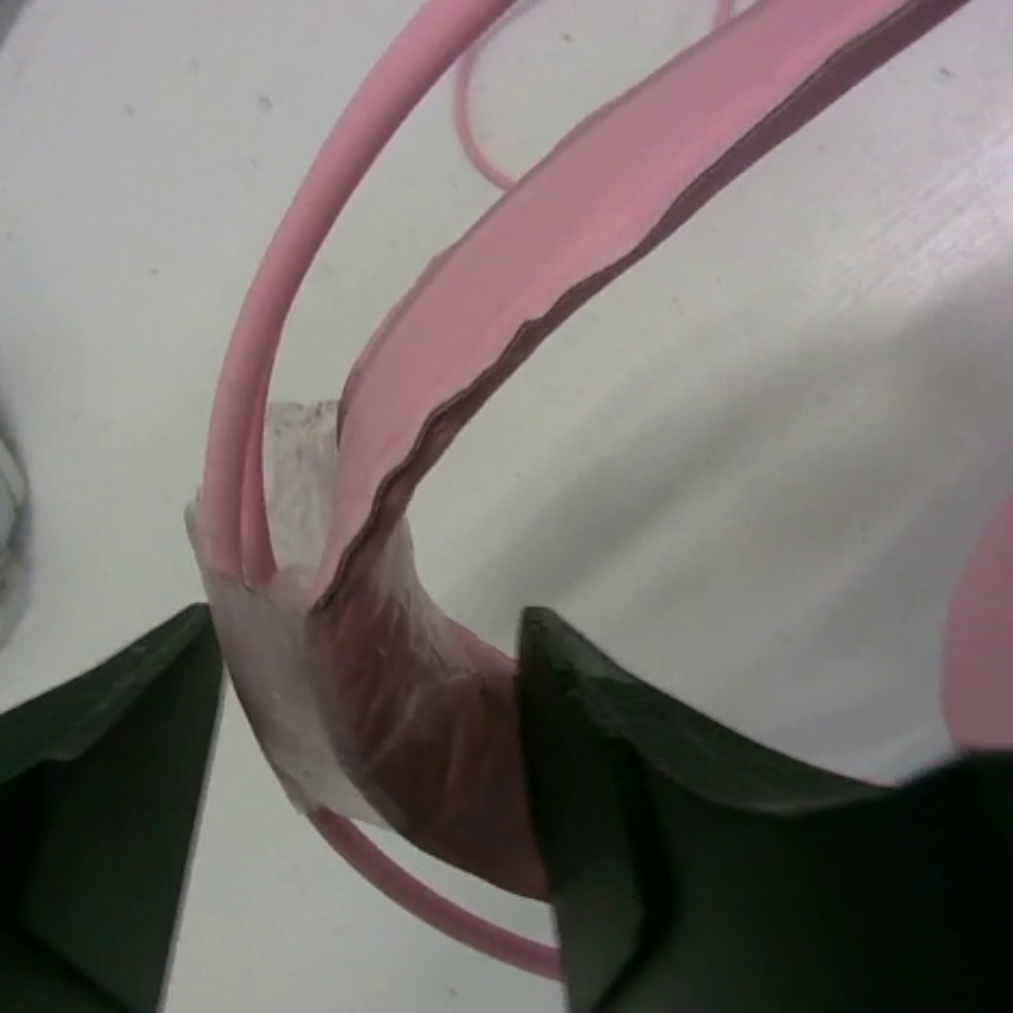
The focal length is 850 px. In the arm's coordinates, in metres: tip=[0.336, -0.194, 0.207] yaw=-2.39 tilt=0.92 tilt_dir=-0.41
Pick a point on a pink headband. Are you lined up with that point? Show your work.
Pink headband: at (612, 195)
Where the gripper would land, going straight down: (365, 622)
Offset right in the picture ≈ 0.053 m
Offset up in the picture ≈ 0.055 m
Picture right, in the arm's axes = (cos(yaw), sin(yaw)) = (cos(-2.39), sin(-2.39)) = (-0.731, -0.683)
Picture up, in the arm's axes = (-sin(yaw), cos(yaw)) = (0.683, -0.731)
Move = offset right × picture right + offset up × picture up = 0.053 × (-0.731, -0.683) + 0.055 × (0.683, -0.731) = (-0.001, -0.076) m
Goal = tip + move = (0.336, -0.194) + (-0.001, -0.076) = (0.335, -0.270) m
Length of the move = √((-0.001)² + (-0.076)²) = 0.076 m
Lined up (within 0.02 m)? 0.076 ≥ 0.02, so no
